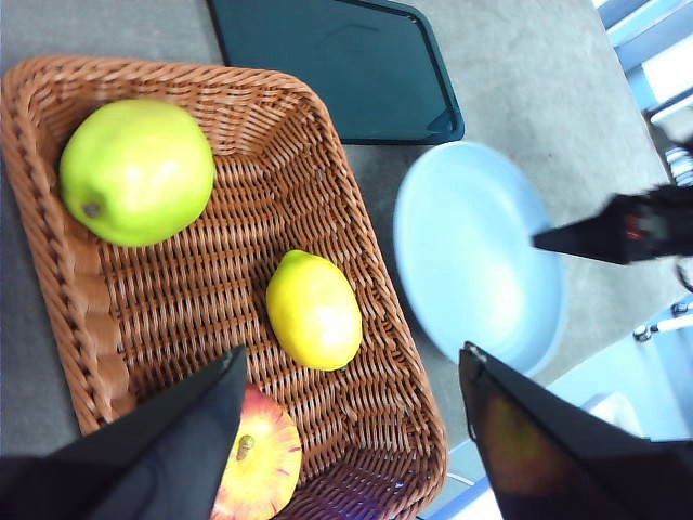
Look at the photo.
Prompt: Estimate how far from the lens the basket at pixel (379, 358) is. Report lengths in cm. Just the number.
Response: 33.3

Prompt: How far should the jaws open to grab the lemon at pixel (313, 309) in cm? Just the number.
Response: 5.5

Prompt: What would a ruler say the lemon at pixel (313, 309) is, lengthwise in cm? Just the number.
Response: 7.9

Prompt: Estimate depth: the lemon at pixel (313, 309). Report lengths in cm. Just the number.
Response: 29.3

